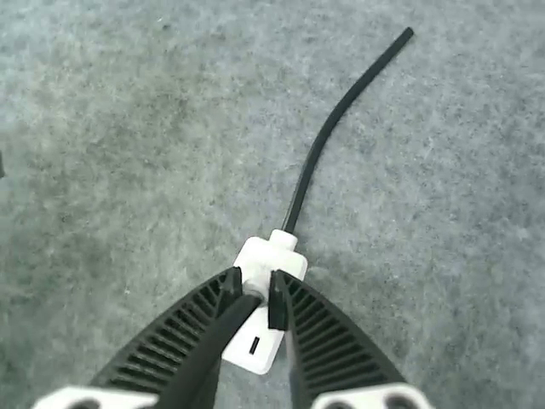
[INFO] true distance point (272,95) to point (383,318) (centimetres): 11.6
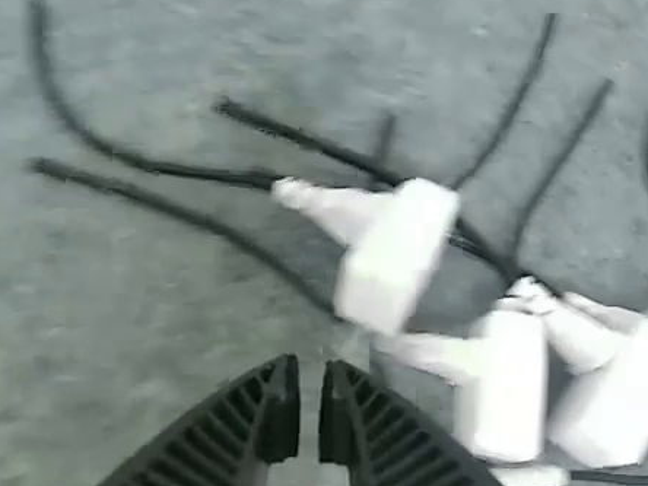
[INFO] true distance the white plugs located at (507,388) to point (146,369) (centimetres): 11.6
